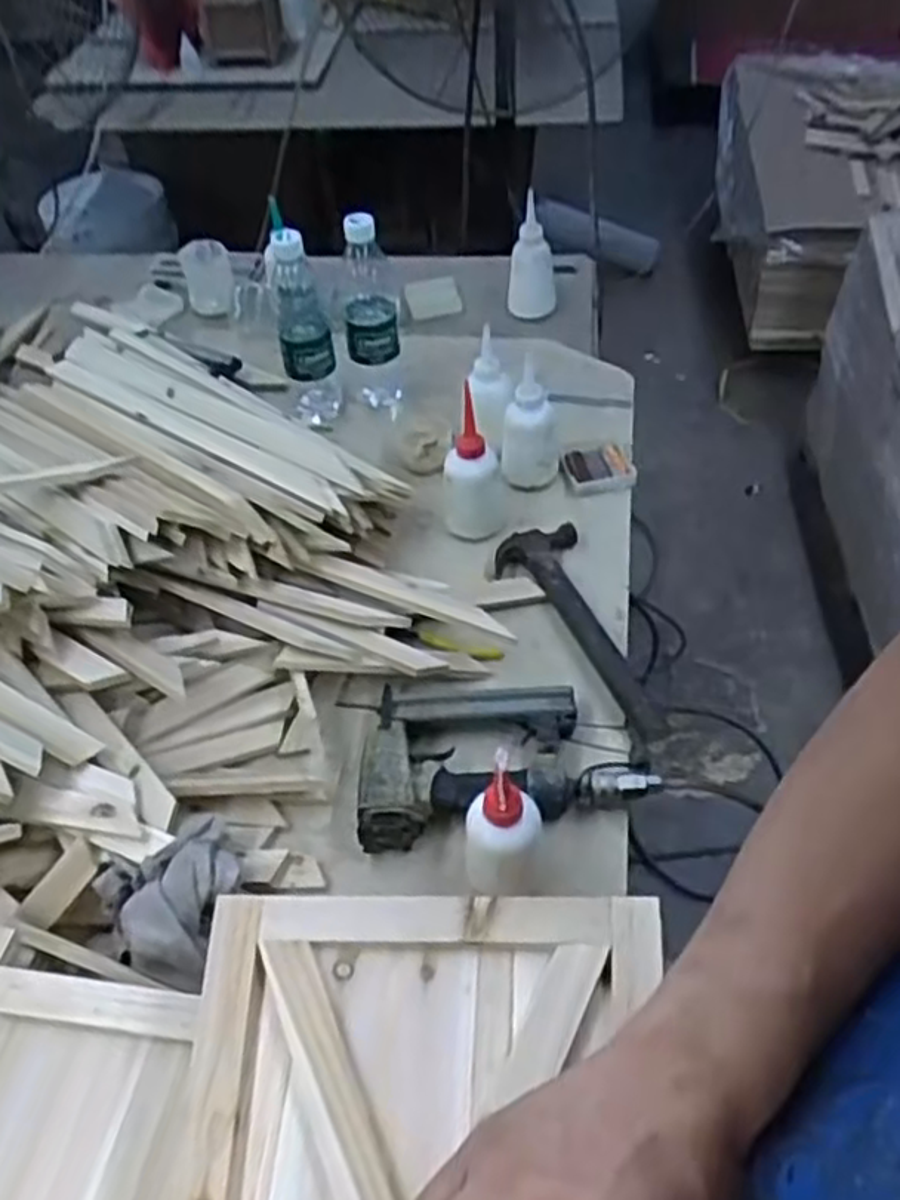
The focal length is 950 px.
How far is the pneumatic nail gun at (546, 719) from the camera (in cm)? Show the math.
Opposite edges: (357, 791), (661, 779)
True size ≈ 26.0 cm
Size in the image = √((661 - 357)² + (791 - 779)²) = 304 px
Depth = focal length · true size / size in the image = 950 · 26.0 / 304 = 81.2 cm
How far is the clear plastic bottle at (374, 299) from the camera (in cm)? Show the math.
Opposite edges: (364, 212), (374, 367)
True size ≈ 18.3 cm
Size in the image = √((374 - 364)² + (367 - 212)²) = 155 px
Depth = focal length · true size / size in the image = 950 · 18.3 / 155 = 112.2 cm
